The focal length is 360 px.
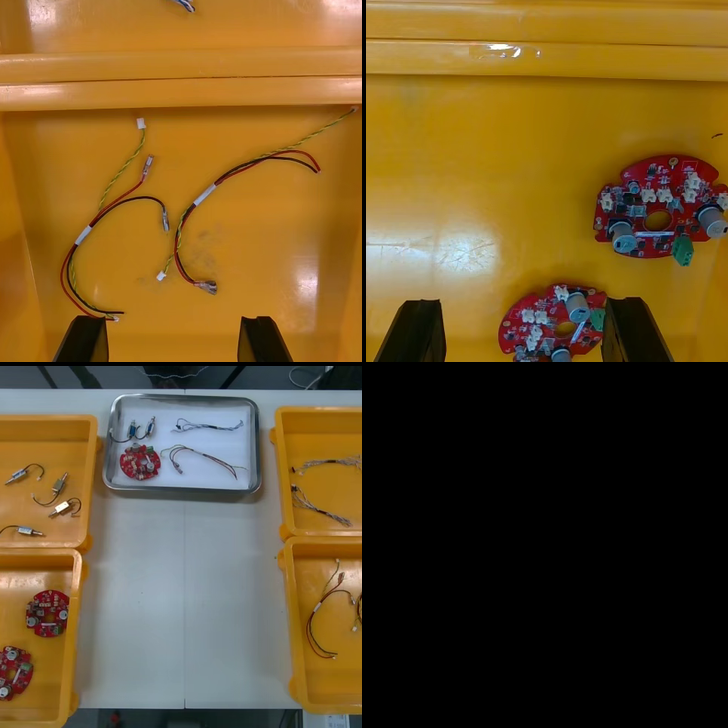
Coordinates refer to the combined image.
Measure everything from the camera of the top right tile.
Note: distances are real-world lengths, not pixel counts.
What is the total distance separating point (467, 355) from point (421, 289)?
0.08 metres

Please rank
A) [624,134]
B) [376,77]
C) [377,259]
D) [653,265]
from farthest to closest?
[653,265]
[377,259]
[624,134]
[376,77]

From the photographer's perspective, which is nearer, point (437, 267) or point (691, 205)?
point (691, 205)

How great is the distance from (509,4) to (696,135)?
0.16m

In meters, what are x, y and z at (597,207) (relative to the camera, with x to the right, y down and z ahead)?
(0.035, 0.018, 0.255)

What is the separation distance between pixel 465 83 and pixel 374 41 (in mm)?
75

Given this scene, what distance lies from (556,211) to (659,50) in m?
0.14

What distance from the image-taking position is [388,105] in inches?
8.68

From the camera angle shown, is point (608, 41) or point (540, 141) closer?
point (608, 41)

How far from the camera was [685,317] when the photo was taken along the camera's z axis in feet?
1.06

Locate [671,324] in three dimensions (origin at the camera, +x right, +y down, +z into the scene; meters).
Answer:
(0.105, 0.119, 0.324)

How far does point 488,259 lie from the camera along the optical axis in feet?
0.91

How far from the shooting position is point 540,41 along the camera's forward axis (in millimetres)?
152

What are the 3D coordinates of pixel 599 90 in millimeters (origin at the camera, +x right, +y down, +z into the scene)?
(33, -57, 226)

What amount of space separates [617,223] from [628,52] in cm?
13.5

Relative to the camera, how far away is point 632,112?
23.4 centimetres

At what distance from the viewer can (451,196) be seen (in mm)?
253

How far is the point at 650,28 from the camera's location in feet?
0.50

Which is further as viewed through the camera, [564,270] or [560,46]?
[564,270]

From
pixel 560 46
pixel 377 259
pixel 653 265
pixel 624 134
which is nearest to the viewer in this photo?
pixel 560 46

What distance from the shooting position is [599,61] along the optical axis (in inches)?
6.22

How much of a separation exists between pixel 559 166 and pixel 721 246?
143mm

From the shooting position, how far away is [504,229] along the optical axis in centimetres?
26.7
